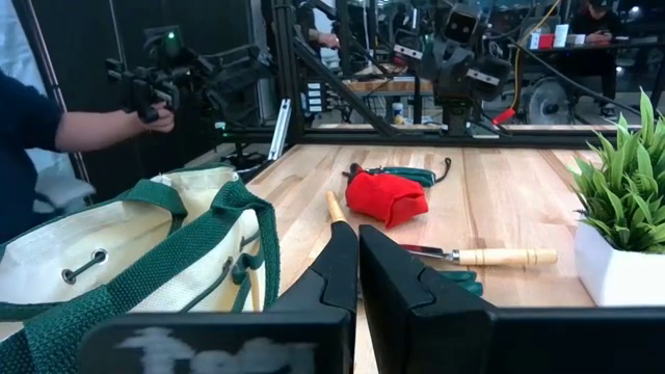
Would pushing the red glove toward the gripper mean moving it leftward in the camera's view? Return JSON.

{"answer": "yes"}

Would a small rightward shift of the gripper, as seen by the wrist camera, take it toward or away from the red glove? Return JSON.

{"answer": "toward"}

